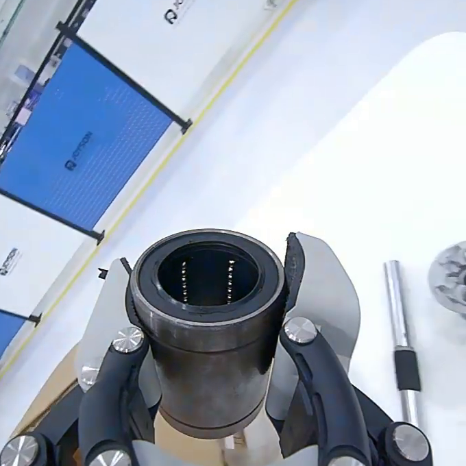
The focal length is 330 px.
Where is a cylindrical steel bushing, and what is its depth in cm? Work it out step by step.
Location: (208, 293)
Endpoints: (194, 230), (243, 427)
Apparent size = √((243 − 194)² + (427 − 230)²) = 203 px
Physical size ≈ 7.4 cm
Depth = focal length × physical size / apparent size = 330 × 7.4 / 203 = 12.0 cm
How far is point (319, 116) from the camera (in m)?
1.654
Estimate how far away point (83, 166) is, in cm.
282.0
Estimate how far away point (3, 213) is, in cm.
288.7
